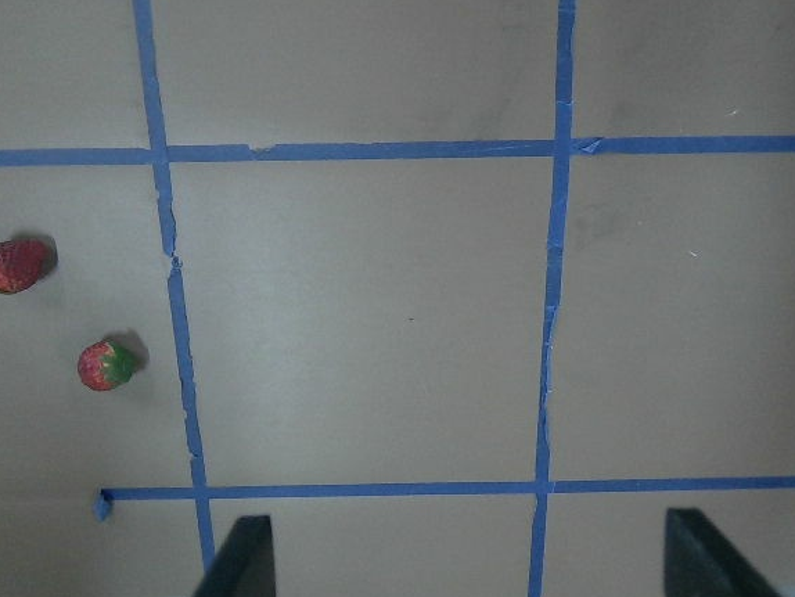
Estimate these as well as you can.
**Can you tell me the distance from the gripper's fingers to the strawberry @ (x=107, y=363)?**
31.5 cm

